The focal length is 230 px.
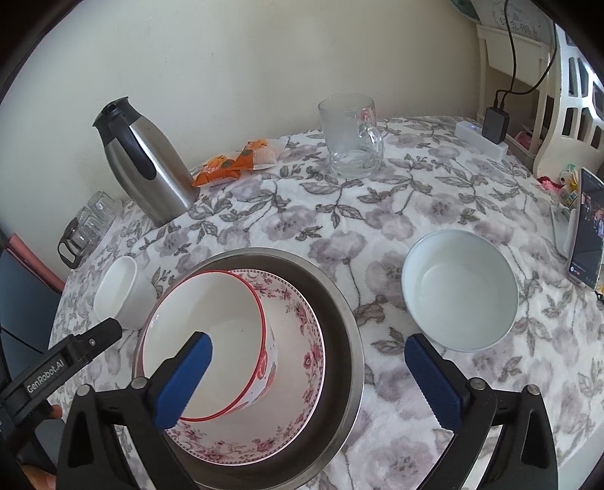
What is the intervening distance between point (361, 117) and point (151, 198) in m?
0.38

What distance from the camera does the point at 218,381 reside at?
186mm

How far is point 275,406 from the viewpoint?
0.543 ft

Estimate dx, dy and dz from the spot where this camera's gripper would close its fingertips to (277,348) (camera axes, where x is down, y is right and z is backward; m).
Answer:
(0.037, -0.027, -0.067)

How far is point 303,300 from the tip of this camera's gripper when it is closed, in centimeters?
5.5

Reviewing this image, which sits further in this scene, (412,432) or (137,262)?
(137,262)

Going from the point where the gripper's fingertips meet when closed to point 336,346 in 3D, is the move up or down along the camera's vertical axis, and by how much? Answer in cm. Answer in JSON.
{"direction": "down", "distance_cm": 2.1}

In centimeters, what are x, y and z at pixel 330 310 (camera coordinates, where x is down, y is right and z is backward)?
(3.4, 1.8, -17.3)

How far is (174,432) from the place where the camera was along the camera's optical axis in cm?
13.7

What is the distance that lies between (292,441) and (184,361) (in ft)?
0.33

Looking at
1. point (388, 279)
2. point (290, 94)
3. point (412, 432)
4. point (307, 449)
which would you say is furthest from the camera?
point (290, 94)

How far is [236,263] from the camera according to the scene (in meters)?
0.23

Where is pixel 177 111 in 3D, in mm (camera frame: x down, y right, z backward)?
(-373, -311, -404)

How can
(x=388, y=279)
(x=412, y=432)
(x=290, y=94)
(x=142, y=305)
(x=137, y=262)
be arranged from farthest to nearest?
(x=290, y=94) > (x=137, y=262) > (x=142, y=305) > (x=388, y=279) > (x=412, y=432)

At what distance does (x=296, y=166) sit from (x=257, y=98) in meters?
0.23

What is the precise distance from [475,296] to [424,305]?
5.6cm

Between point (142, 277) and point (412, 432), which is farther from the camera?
point (142, 277)

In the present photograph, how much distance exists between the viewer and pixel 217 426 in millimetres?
156

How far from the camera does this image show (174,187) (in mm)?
365

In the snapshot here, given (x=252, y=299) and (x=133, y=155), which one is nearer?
(x=252, y=299)

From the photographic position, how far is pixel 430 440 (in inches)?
5.38

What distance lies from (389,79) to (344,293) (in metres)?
0.50

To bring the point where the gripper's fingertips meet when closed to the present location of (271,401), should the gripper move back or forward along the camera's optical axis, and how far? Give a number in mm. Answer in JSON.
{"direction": "forward", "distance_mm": 40}

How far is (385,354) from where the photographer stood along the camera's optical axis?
193mm

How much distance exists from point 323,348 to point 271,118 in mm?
515

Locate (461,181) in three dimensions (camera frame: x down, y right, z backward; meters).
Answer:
(-0.131, 0.240, -0.282)

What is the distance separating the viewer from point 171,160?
345mm
